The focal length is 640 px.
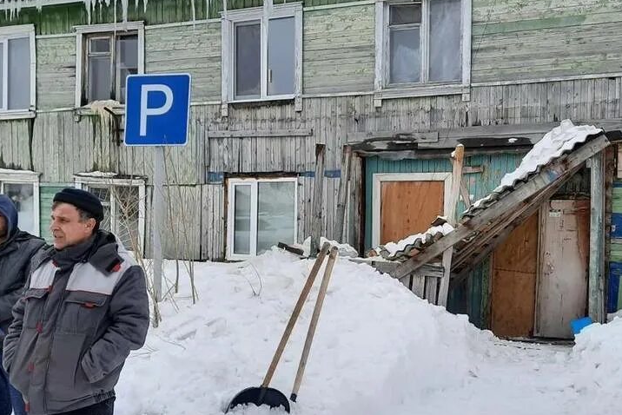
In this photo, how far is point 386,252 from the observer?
868 cm

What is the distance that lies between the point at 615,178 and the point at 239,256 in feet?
21.3

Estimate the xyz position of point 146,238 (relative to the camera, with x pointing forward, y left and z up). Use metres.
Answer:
(12.66, 3.23, -0.60)

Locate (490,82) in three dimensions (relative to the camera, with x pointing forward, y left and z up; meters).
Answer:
(9.87, -2.82, 1.96)

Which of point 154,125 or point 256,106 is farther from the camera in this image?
point 256,106

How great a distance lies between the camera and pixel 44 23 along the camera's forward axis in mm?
13395

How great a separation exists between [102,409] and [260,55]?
30.4ft

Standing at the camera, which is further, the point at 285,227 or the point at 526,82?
the point at 285,227

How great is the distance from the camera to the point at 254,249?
11686mm

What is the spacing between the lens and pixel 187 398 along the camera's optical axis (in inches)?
207

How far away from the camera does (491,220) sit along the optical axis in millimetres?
7884

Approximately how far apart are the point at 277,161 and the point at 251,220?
4.00 feet

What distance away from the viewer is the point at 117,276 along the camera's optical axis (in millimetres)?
3334

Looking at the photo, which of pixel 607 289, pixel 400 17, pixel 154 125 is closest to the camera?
pixel 154 125

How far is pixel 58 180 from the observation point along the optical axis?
13.2m

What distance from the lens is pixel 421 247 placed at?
8.19 meters

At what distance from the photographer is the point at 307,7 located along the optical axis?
11.2 m

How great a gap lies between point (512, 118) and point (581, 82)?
3.62 feet

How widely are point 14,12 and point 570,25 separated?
10984 mm

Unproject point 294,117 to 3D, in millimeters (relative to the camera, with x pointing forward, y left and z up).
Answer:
(11303, 293, 1597)

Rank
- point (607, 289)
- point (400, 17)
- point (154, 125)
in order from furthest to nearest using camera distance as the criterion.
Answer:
point (400, 17) → point (607, 289) → point (154, 125)

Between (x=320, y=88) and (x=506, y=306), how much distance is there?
480 centimetres

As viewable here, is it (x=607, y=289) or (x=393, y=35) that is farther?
(x=393, y=35)
